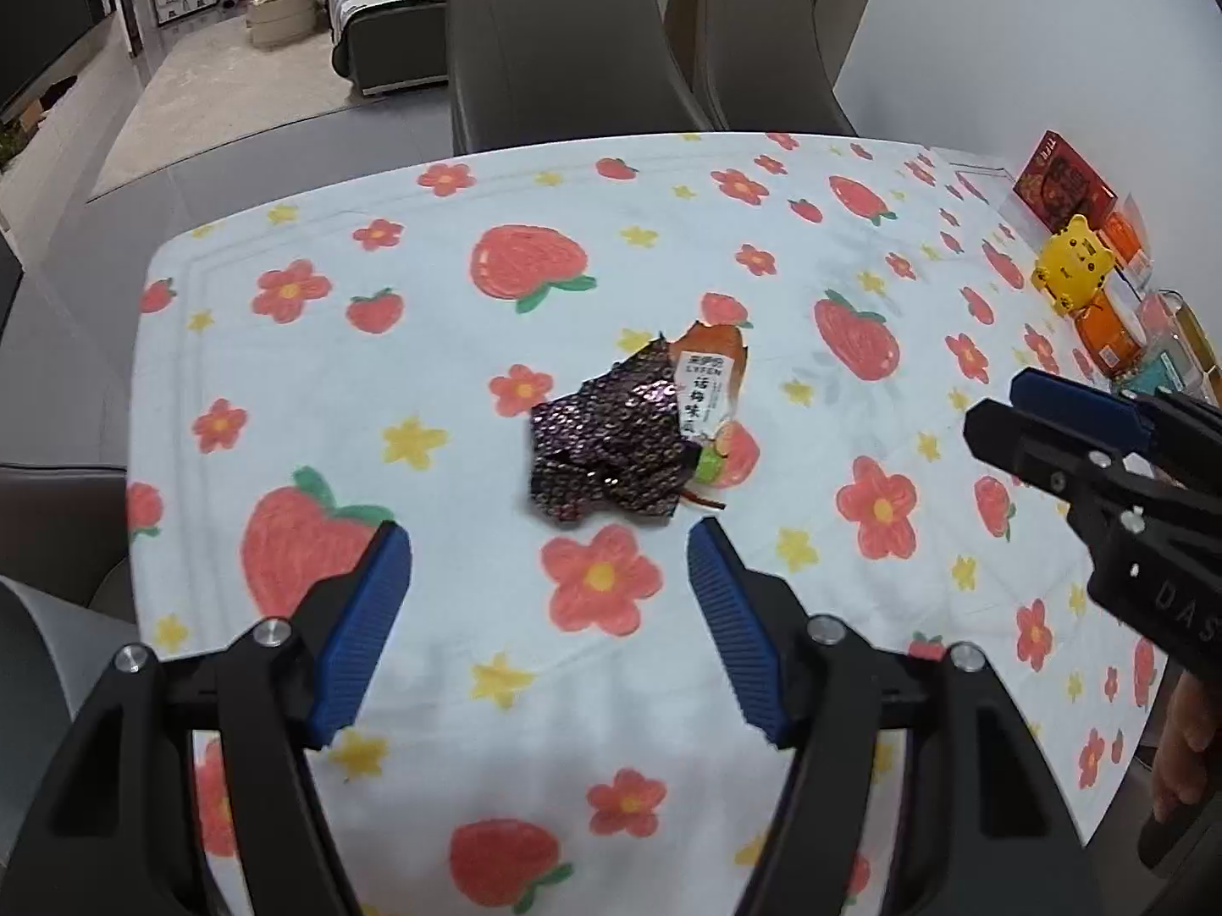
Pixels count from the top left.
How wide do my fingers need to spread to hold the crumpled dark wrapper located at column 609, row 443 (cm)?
I'd say 6.7 cm.
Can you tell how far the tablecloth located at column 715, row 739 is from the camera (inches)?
About 7.4 in.
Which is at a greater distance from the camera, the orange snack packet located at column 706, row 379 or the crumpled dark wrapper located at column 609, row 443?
Farther: the orange snack packet
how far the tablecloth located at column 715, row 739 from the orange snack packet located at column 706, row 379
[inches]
Best guess: 7.0 in.
